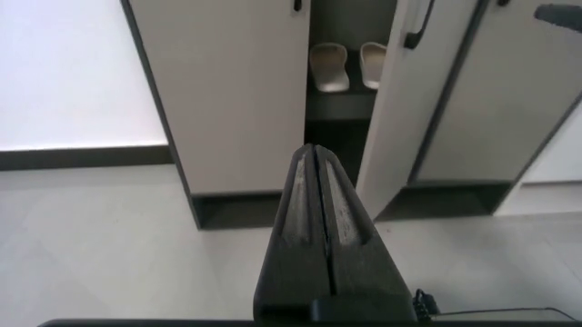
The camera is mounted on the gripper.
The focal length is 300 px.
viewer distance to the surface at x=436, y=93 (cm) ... 39.9
